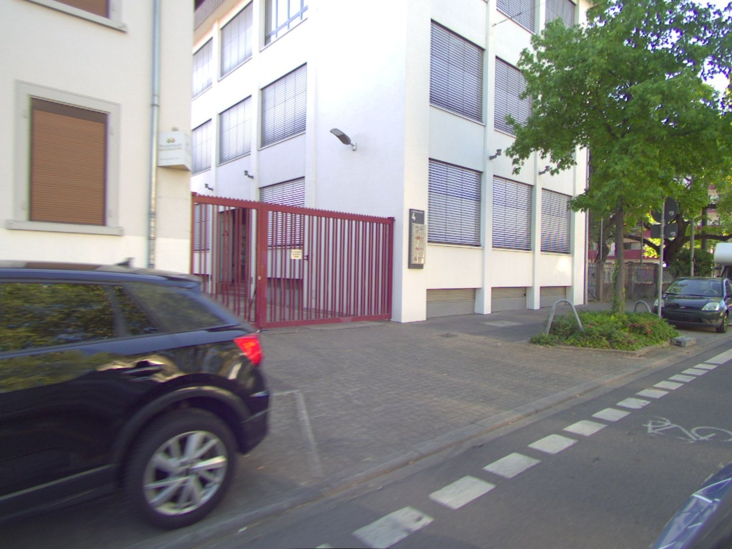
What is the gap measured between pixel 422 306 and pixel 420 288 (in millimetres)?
481

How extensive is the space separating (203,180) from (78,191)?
49.8 ft

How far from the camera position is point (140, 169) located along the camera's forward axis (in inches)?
293

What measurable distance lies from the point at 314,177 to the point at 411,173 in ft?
13.0

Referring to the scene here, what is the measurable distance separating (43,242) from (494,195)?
12.1 m

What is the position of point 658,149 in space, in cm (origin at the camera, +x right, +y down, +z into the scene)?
(664, -274, 1065)

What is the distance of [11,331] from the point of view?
2.06 meters

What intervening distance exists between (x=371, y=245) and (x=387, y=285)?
1339 mm

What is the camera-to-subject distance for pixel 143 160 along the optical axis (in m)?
7.50

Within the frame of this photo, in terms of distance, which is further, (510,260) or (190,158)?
(510,260)

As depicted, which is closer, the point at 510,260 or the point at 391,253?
the point at 391,253

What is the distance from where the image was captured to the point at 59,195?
6674 mm

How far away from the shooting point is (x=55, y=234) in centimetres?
666

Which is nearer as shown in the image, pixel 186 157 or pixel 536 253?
pixel 186 157

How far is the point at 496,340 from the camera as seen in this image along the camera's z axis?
9405 mm

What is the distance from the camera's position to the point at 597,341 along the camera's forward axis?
29.8 feet

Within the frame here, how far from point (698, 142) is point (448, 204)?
5.77m

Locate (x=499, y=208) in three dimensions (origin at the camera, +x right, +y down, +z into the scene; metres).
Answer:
(4.35, -2.07, 15.03)

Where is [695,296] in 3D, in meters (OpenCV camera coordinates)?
(8.92, 0.58, 12.80)

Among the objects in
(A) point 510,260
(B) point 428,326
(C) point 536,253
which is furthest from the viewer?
(C) point 536,253

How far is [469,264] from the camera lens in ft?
45.5

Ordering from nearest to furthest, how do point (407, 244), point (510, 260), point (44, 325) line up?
1. point (44, 325)
2. point (407, 244)
3. point (510, 260)

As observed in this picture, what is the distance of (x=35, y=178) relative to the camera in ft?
21.2
